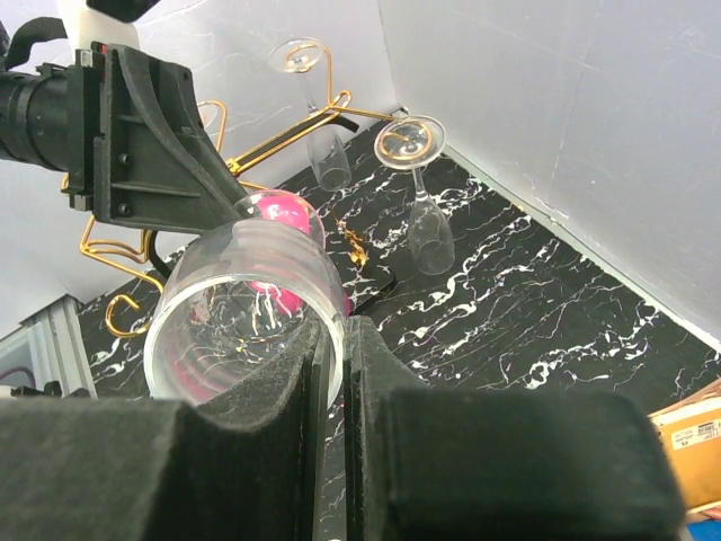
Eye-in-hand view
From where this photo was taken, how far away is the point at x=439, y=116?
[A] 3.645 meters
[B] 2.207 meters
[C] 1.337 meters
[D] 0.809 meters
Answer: D
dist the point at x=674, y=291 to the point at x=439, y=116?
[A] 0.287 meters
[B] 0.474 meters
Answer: B
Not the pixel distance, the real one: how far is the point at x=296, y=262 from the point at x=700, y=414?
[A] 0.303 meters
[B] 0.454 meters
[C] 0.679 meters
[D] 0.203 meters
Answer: B
